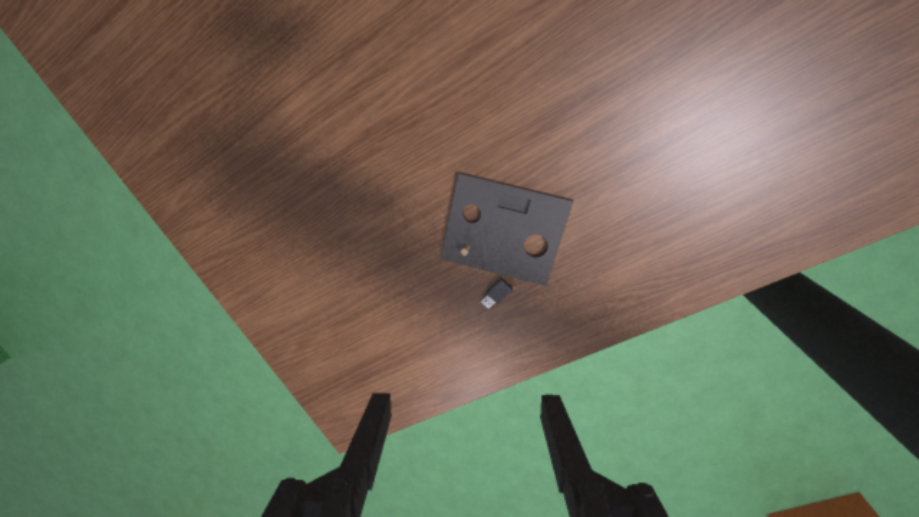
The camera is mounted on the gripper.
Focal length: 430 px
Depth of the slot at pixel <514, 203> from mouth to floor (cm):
0.6
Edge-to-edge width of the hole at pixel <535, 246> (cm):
2.4
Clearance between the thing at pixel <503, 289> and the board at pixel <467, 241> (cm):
0.5
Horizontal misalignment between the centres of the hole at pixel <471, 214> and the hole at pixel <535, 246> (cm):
7.1
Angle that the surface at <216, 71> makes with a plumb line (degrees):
90
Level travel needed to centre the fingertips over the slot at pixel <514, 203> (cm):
2.4
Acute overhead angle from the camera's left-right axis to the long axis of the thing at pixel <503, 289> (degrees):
50
